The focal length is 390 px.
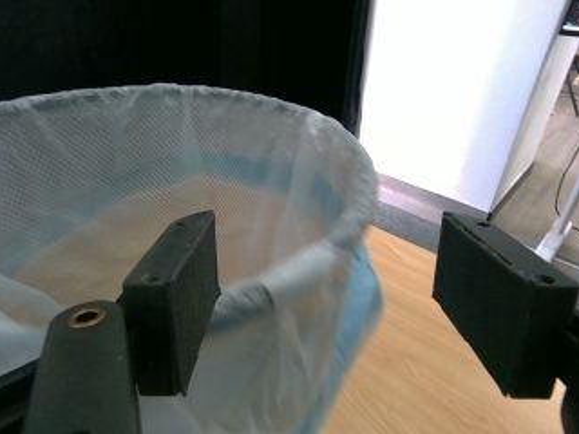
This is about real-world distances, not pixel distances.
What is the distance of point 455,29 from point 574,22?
1.308 ft

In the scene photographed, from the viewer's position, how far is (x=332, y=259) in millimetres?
132

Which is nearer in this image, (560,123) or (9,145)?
(9,145)

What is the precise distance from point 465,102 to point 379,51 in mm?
438

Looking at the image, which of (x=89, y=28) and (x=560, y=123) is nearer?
(x=89, y=28)

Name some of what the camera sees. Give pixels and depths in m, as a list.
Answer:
- table (398, 362): 0.417 m

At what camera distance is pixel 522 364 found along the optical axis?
0.072 metres

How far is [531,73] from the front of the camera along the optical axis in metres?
1.466

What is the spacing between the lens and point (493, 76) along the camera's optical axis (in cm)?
153.7

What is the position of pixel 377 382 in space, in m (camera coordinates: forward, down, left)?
(0.395, 0.167, -0.088)

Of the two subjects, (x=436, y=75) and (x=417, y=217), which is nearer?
(x=436, y=75)

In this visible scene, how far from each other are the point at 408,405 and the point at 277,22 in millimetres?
1494

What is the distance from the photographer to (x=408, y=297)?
0.503 m

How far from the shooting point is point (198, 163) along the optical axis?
1.018 ft

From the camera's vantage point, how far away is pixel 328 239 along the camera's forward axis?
0.455ft

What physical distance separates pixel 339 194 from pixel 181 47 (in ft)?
4.618

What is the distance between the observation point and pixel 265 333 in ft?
0.393

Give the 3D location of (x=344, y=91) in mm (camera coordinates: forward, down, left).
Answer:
(1534, -492, -216)
